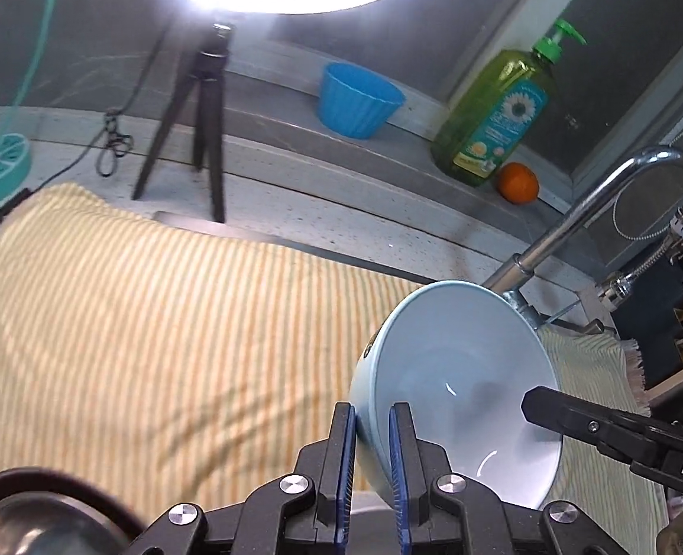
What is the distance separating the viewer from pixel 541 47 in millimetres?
342

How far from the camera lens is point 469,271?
513 mm

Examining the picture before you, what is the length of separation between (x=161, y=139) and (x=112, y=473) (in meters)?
0.296

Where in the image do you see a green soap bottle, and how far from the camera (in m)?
(498, 110), 0.396 m

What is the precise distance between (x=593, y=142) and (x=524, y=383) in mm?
682

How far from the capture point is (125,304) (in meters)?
0.249

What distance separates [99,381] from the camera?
0.672 feet

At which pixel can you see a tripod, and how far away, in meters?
(213,124), 0.306 meters

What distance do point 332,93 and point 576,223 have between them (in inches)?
12.28

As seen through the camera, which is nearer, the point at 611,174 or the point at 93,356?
the point at 93,356

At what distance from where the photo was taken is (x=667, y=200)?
473mm

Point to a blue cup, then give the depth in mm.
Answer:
(359, 99), 386 mm

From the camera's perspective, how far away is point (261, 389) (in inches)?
9.92

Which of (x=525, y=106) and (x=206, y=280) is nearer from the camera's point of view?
(x=206, y=280)

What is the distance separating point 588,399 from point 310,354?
389 millimetres

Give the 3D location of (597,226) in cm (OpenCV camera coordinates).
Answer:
(53.6, -12.4, 62.7)

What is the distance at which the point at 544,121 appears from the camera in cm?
55.5

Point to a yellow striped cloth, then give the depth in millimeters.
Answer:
(143, 341), 238 millimeters

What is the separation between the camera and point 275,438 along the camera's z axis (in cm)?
23.2

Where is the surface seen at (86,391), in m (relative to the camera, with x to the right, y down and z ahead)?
(-0.179, 0.071, 0.197)

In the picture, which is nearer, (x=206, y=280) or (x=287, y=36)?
(x=206, y=280)

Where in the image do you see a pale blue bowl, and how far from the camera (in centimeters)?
(456, 377), 15.9 centimeters

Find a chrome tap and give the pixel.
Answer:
[586, 210]
